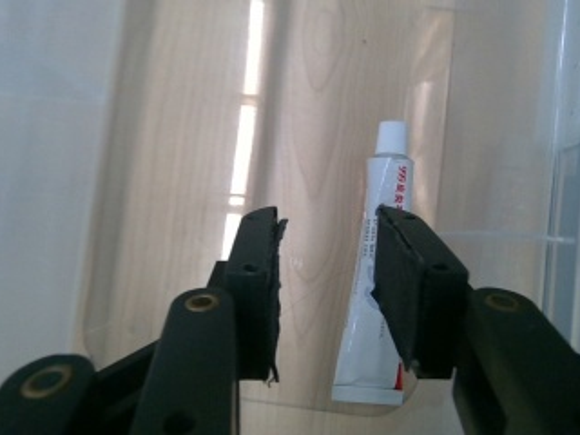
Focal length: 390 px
The camera sees pixel column 261, row 396 at a depth of 0.197 meters.
Pixel column 363, row 164 appears at a camera distance of 0.199 meters.
From the lens, pixel column 62, row 212 is about 0.204 meters away.
The distance between the lens and pixel column 459, row 53 is 0.198 meters.
From pixel column 475, row 180 to pixel column 66, row 189 it is 0.211 meters.
